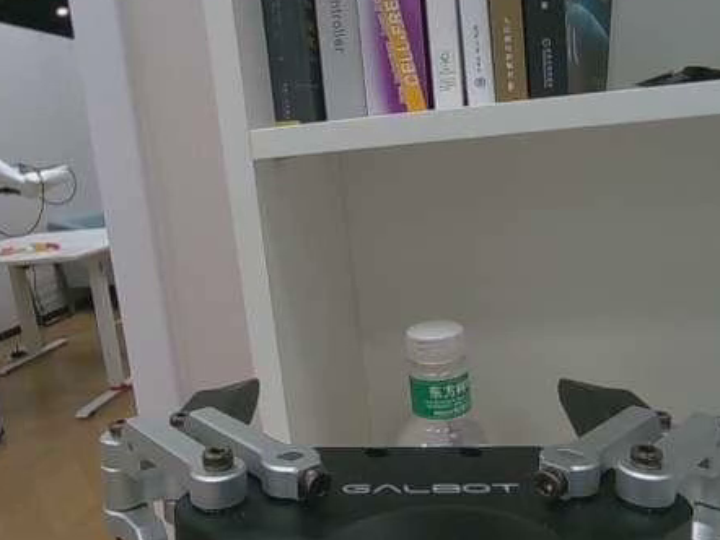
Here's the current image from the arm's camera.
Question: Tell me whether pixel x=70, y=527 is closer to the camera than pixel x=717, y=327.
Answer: no

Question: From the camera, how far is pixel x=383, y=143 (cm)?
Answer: approx. 36.2 cm

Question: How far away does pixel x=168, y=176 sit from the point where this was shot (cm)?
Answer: approx. 64.5 cm

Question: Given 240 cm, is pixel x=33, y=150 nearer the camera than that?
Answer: no

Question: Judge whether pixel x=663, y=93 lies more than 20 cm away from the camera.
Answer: yes

